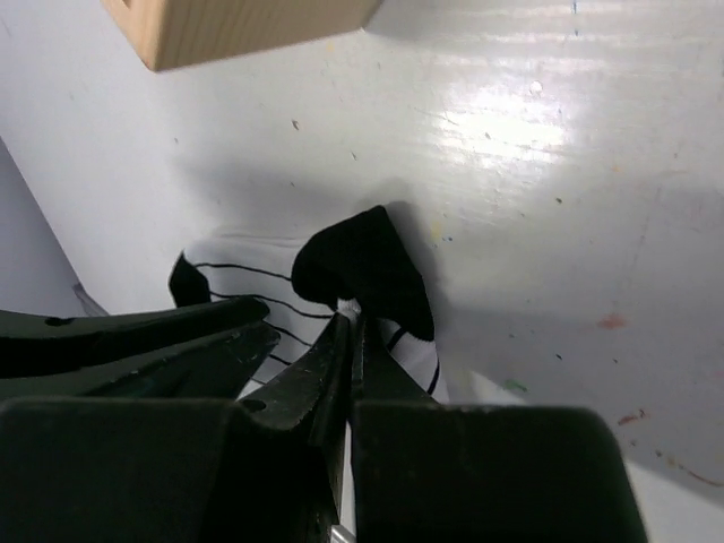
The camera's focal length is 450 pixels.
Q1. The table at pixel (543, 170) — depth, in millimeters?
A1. 93

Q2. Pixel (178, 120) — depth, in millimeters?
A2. 189

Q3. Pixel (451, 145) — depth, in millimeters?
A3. 105

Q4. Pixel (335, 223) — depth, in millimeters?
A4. 150

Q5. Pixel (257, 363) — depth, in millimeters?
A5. 186

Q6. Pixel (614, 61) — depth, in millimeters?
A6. 76

